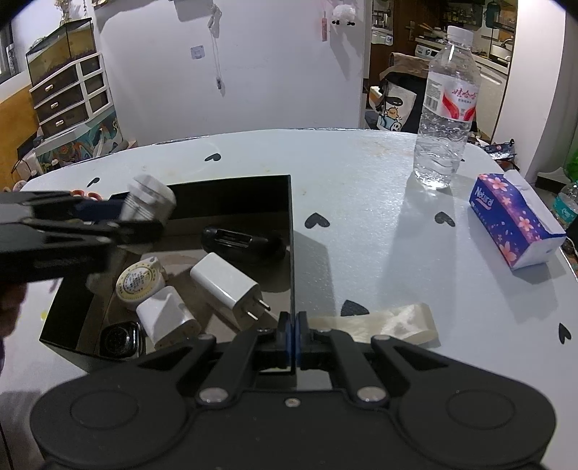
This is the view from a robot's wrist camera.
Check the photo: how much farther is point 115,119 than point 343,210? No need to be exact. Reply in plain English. Depth-wise, point 115,119 exceeds point 343,210 by 659mm.
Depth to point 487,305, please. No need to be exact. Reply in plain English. The camera sees point 487,305 at a depth of 214mm.
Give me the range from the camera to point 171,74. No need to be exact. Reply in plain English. Point 171,74 sits 878mm from the camera.
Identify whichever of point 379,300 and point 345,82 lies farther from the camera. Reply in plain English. Comparing point 345,82 and point 379,300, the more distant object is point 345,82.
